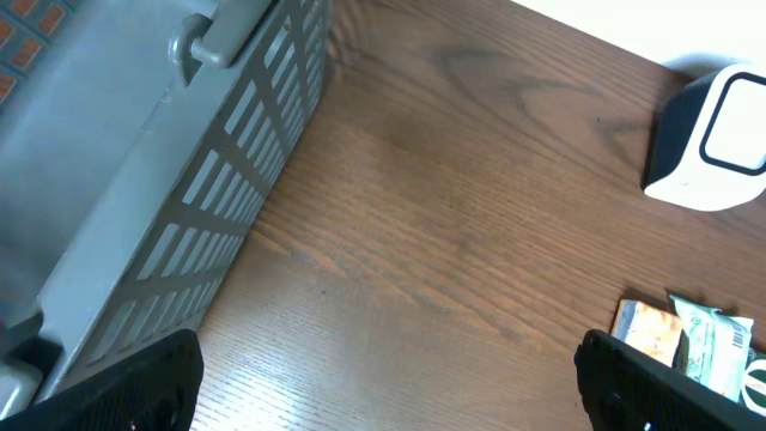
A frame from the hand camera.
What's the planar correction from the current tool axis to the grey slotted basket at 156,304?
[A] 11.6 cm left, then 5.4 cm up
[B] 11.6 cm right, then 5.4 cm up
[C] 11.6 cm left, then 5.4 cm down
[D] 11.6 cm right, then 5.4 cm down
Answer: C
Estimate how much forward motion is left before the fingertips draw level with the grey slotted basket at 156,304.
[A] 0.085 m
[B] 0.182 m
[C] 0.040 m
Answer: A
